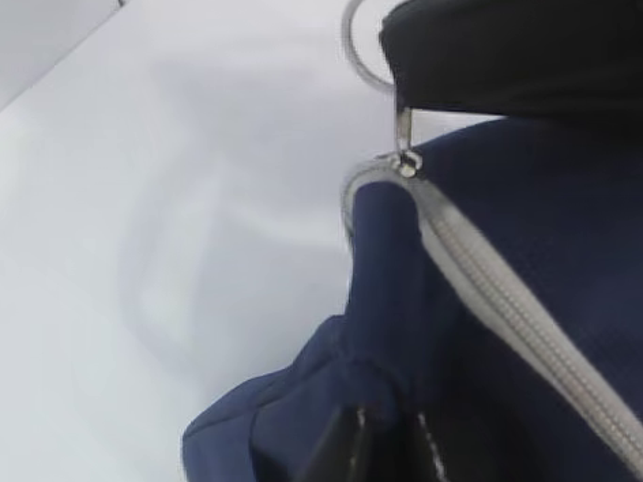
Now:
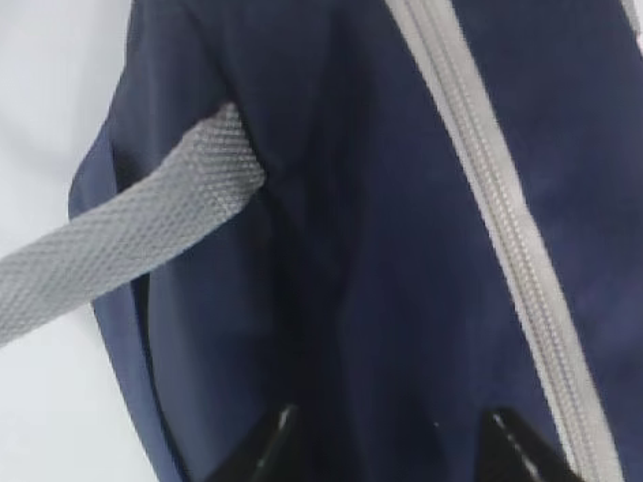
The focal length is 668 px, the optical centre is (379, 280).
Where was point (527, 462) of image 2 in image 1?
on the gripper
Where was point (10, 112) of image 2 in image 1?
[139, 312]
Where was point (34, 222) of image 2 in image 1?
[160, 414]
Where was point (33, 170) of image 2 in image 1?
[159, 365]
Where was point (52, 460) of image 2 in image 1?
out of view
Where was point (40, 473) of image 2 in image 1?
out of view
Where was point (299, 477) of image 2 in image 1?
on the gripper
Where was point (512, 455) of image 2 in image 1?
on the gripper
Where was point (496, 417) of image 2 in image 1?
on the gripper
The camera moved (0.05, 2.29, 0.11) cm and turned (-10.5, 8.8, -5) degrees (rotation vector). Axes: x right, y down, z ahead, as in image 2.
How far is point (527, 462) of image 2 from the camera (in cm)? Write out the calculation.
Same point in image 1: it moves with the camera, so can't triangulate
Depth ≈ 9.4 cm
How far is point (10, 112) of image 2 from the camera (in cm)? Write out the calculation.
Same point in image 1: (139, 312)
Lens distortion: small
With the camera's turn undone = (139, 312) rotated by (10.5, -8.8, 5) degrees = (15, 159)
Disparity in y = 159 − 112 = 47 px
Pixels from centre = 159 − 280 = -121 px
Depth = (focal length × move down − pixels from centre × move ahead) ÷ disparity = (668 × 2.29 − (-121) × 0.11) ÷ 47 = (1529.72 − (-13.31)) ÷ 47 = 1543.03 ÷ 47 = 32.8 cm
